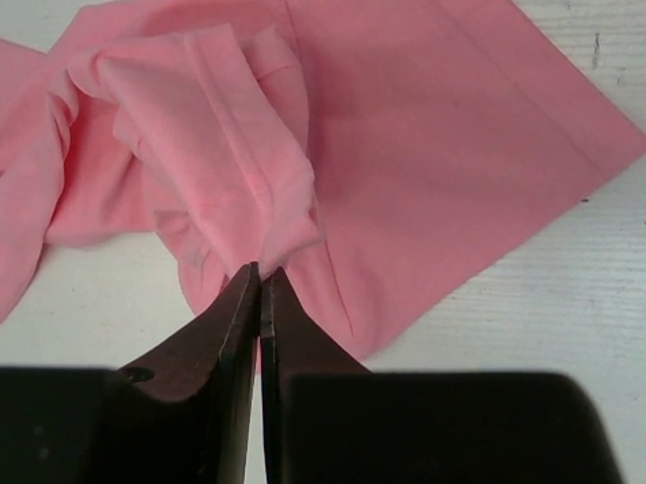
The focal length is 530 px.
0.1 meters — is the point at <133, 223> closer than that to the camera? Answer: No.
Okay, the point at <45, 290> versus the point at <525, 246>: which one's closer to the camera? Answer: point at <525, 246>
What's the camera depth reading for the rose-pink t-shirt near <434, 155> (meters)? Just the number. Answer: 0.282
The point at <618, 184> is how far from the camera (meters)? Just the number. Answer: 0.255
